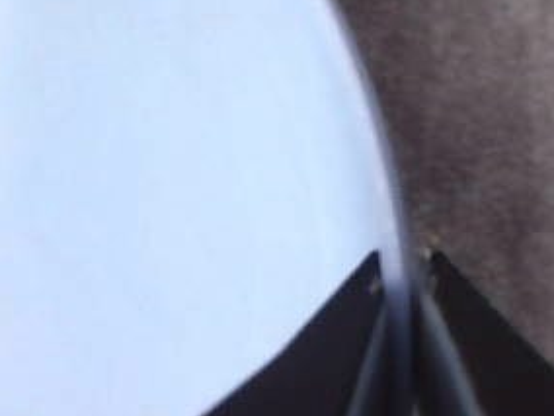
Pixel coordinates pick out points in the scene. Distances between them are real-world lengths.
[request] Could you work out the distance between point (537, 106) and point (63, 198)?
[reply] 100 millimetres.
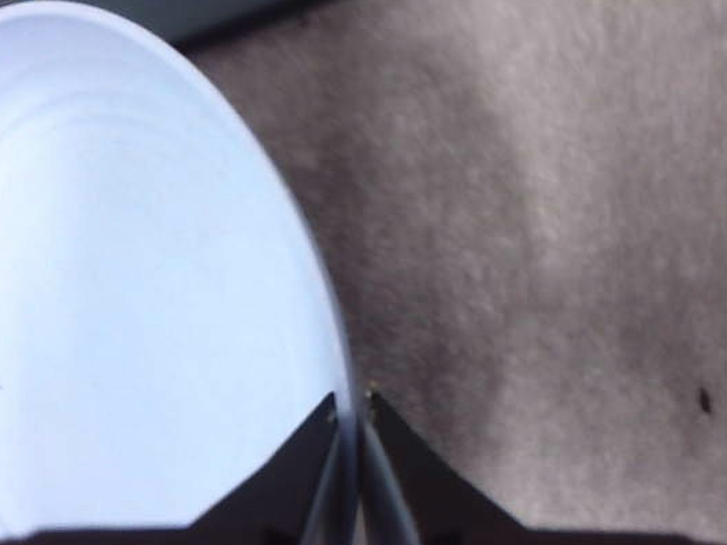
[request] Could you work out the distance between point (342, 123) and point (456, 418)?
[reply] 101 millimetres.
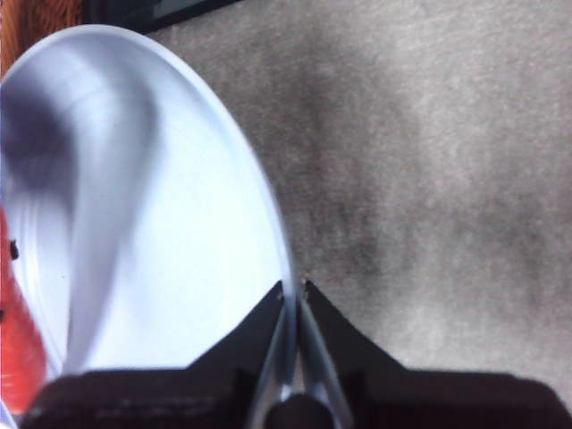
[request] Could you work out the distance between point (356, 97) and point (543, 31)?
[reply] 74 millimetres.
